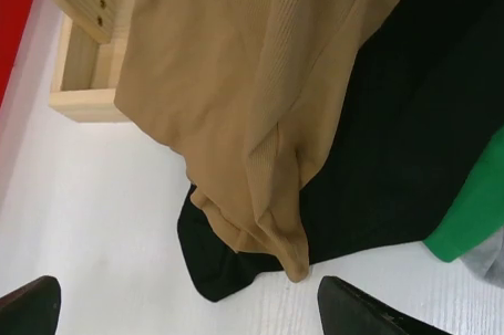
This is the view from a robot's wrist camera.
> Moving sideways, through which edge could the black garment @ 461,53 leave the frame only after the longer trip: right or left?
Left.
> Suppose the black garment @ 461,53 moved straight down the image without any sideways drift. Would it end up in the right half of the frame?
Yes.
